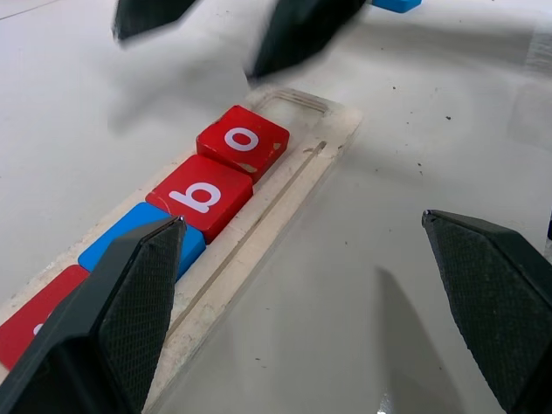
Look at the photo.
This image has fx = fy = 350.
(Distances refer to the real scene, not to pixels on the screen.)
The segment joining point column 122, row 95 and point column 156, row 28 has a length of 2.5 in.
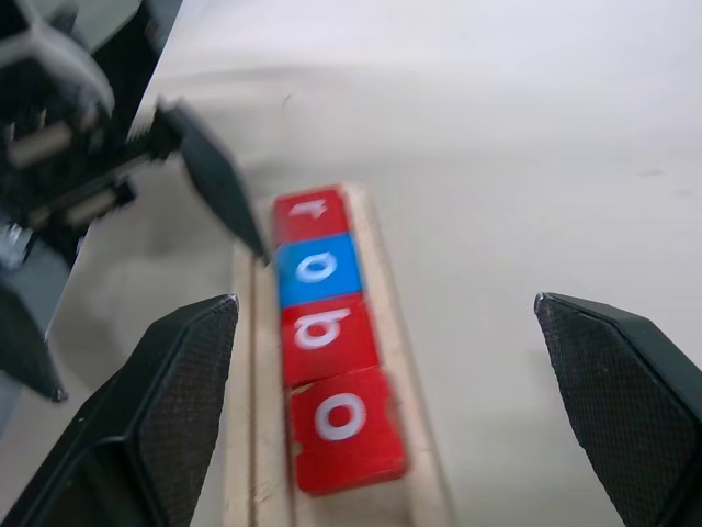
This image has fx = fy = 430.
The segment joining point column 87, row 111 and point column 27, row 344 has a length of 3.0 in.
